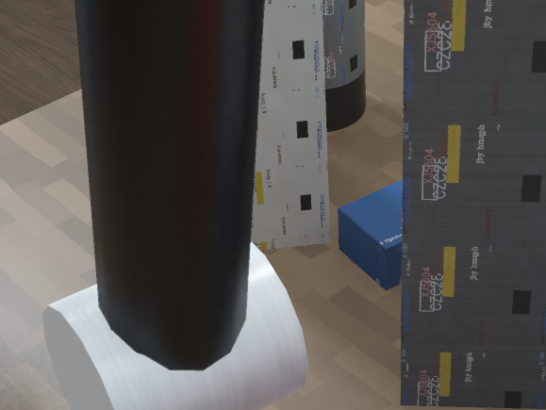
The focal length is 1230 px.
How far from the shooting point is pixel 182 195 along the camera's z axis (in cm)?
43.3

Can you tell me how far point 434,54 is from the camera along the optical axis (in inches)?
23.14

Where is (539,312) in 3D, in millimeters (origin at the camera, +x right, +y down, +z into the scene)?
(148, 60, 681)

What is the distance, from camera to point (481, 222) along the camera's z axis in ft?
2.122

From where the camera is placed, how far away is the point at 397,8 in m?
1.130

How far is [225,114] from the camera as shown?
414 mm

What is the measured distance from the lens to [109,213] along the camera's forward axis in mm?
452

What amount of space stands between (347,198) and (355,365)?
172 millimetres

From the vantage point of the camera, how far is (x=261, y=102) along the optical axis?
0.785 m

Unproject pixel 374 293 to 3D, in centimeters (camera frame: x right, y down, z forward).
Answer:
(6.8, 5.9, 81.7)

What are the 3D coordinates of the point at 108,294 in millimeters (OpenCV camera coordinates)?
(-65, 36, 490)

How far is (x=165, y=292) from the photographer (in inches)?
18.54

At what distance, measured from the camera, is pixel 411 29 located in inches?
22.86
